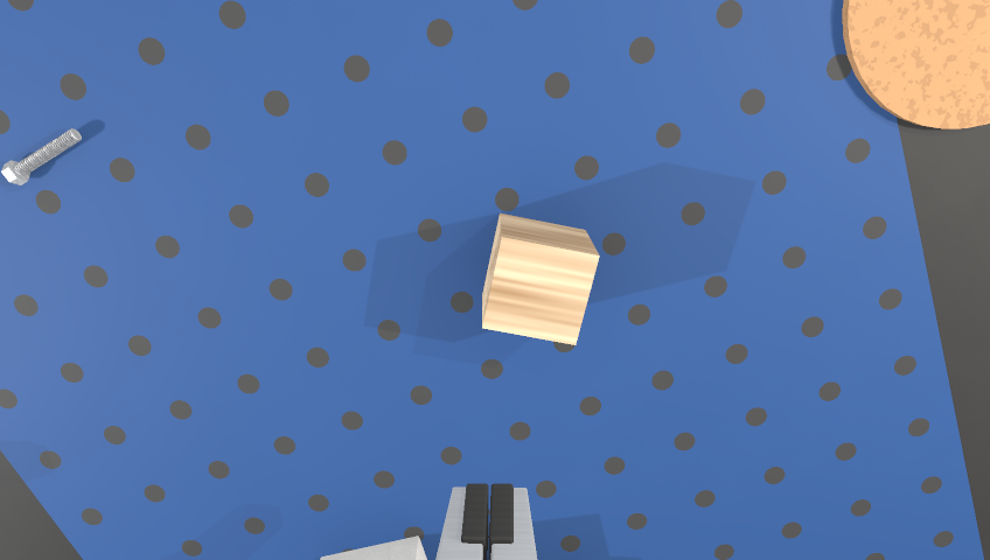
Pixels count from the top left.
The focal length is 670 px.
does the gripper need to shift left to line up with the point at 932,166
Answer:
No
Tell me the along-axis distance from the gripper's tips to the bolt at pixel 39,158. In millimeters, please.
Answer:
The bolt at pixel 39,158: 105 millimeters.
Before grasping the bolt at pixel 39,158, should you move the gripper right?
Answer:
No
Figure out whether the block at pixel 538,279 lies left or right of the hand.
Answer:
That's right.
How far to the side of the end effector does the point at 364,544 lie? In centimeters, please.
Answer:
Best guess: 6.2 centimeters left.
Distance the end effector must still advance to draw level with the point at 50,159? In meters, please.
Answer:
Approximately 0.107 meters.
